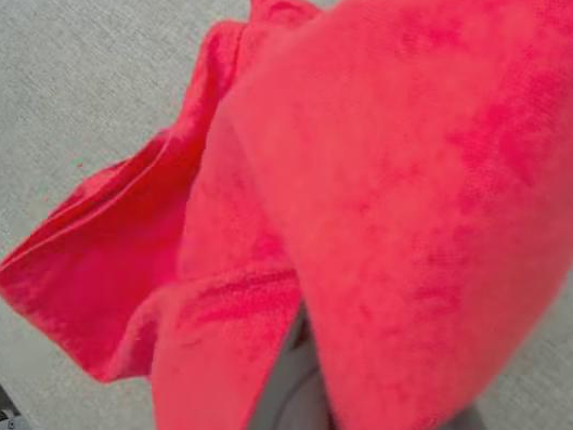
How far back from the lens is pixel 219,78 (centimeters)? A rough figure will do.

23

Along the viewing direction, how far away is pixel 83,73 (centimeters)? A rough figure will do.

30

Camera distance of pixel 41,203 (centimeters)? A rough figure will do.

29

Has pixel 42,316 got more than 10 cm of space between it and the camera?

Yep

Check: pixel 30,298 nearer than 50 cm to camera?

Yep

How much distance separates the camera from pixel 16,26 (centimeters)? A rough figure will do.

33

